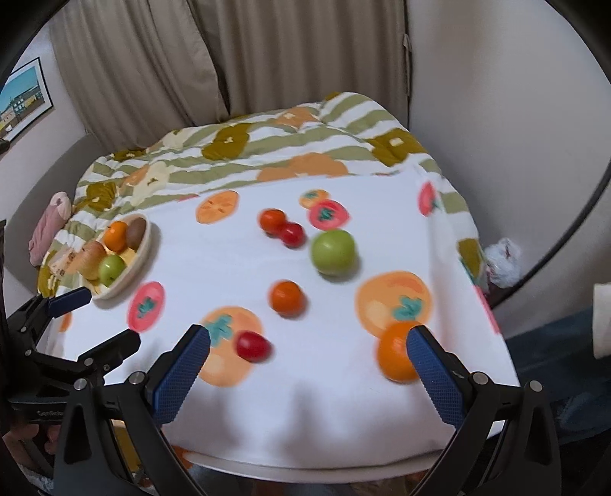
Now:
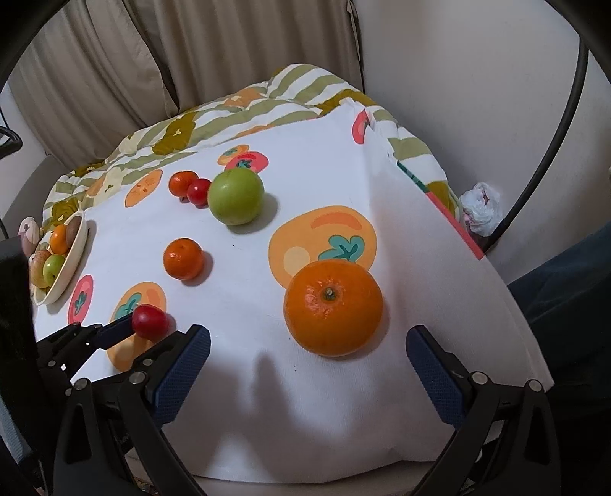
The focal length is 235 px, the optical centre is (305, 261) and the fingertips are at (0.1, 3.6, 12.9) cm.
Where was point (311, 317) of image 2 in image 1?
[398, 360]
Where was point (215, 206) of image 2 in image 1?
[317, 258]
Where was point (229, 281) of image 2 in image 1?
[325, 321]
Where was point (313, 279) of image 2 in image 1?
[400, 334]
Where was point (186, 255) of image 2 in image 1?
[293, 297]
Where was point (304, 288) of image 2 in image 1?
[397, 341]
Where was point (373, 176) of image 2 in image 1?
[437, 257]
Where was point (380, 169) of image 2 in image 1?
[445, 258]
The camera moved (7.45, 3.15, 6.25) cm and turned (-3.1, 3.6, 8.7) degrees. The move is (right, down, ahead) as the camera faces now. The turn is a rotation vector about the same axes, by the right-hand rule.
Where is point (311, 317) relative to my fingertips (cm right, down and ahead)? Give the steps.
Same point in image 1: (398, 360)
Lens distortion: too large to triangulate
Depth ≈ 11.8 cm
Right of the camera = (x - centre x) · depth / focal length = (311 - 305) · 11.8 / 235 = 0.3 cm
Down from the camera = (y - centre y) · depth / focal length = (317 - 261) · 11.8 / 235 = 2.8 cm
From the fingertips = (right, down, depth) - fingertips = (0.3, 2.8, 11.8) - (0.1, 3.6, 12.9) = (0.2, -0.8, -1.1) cm
Would closing now pinch that exact spot? maybe
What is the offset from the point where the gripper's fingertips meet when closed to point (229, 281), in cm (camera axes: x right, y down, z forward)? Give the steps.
Same point in image 1: (325, 321)
Lens distortion: small
With the camera's turn undone = (325, 321) rotated by (3.1, -3.6, -8.7) degrees = (318, 305)
Shift in x = 318 - 229 = 89 px
Pixels from centre = 318 - 305 = 13 px
Depth = (focal length · move right - pixels from centre · move ahead) / shift = (235 · 7.45 - 13 · 6.25) / 89 = (1750.75 - 81.25) / 89 = 1669.5 / 89 = 18.8 cm
Right of the camera ≈ -6.4 cm
Down from the camera ≈ 1.7 cm
From the fingertips = (right, down, depth) - fingertips = (-6.4, 1.7, 18.8) - (0.1, 3.6, 12.9) = (-6.5, -1.9, 5.9) cm
Would closing now pinch that exact spot? no
